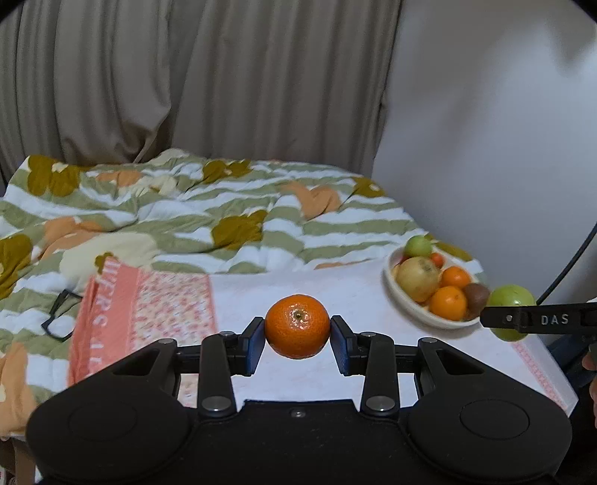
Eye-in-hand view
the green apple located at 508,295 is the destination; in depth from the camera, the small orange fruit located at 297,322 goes farther
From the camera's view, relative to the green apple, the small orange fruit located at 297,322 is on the left.
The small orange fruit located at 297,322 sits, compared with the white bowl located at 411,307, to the left in the photo.
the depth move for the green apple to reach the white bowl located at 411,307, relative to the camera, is farther
